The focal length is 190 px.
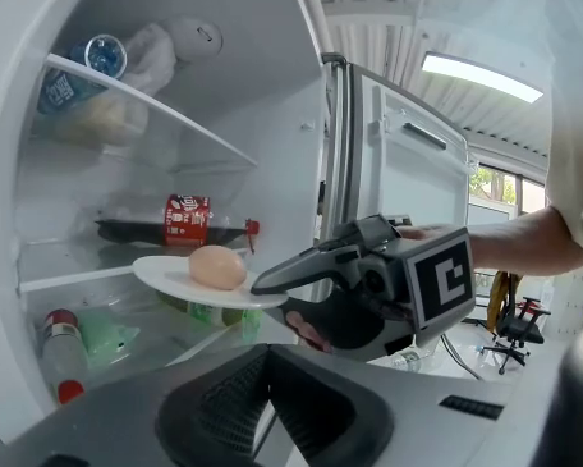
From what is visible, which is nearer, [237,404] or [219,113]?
[237,404]

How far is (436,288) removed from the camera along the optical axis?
10.8 cm

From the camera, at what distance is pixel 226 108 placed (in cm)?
46.1

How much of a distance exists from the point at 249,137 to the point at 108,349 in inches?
20.69

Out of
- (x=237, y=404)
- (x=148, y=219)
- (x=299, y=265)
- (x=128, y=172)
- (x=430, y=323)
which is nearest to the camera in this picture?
(x=237, y=404)

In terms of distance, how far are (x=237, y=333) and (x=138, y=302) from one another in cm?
27.6

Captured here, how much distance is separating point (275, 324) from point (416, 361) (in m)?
0.386

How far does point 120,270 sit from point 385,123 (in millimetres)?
505

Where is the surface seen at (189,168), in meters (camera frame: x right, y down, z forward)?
(-0.280, -0.188, 0.488)

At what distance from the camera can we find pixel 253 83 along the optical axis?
409mm

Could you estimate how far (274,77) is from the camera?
391 mm

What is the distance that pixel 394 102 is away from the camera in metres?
0.399

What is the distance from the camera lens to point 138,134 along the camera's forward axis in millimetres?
257

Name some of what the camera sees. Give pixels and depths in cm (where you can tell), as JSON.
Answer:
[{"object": "egg", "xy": [217, 268], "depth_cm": 16.3}, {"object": "plate", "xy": [164, 275]}]

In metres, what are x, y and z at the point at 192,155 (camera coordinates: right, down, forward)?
(-0.275, -0.227, 0.490)

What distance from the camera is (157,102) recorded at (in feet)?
0.579

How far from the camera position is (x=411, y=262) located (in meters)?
0.109

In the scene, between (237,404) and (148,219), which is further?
(148,219)
